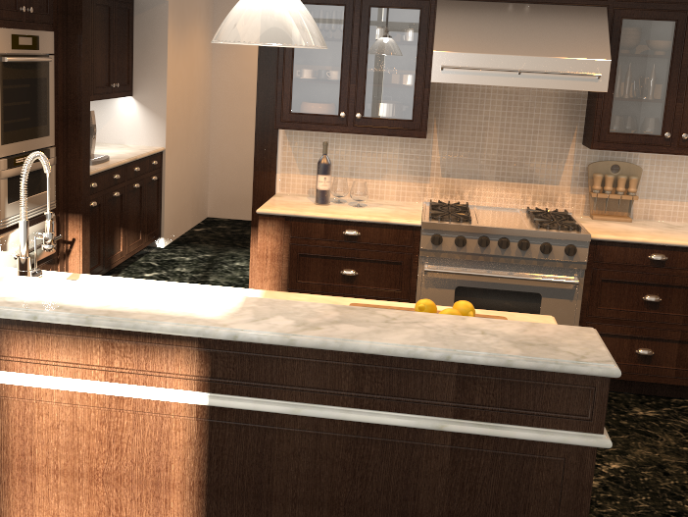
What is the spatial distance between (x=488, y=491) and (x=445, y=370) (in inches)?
13.5

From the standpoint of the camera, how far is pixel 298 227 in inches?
194

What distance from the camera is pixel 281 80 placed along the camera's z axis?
5.06m

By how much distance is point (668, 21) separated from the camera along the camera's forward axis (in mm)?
4772

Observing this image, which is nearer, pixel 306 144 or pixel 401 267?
pixel 401 267

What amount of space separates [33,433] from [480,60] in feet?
10.4

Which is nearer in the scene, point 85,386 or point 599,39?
point 85,386

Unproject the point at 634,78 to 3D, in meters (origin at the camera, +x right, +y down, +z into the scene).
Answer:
(1.62, -1.00, 4.86)

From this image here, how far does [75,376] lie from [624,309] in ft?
11.2

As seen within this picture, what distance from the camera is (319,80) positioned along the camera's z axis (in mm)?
5043

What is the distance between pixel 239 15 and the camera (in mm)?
2222

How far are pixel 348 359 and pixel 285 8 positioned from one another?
92 cm

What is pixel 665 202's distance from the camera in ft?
17.3

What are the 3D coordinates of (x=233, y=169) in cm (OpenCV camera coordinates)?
(-117, -95, 913)

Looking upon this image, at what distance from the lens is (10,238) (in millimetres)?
4877

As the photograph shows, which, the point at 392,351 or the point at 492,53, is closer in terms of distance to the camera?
the point at 392,351

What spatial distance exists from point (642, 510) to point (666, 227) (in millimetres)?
1977

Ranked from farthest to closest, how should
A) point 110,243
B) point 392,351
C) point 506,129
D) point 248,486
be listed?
point 110,243
point 506,129
point 248,486
point 392,351

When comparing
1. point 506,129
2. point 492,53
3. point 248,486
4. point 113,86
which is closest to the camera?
point 248,486

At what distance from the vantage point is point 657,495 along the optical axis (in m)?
3.83

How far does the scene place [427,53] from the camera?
4.94 meters

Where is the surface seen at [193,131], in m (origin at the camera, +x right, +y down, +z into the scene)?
(-1.48, -1.24, 8.41)

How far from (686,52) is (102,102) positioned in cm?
487
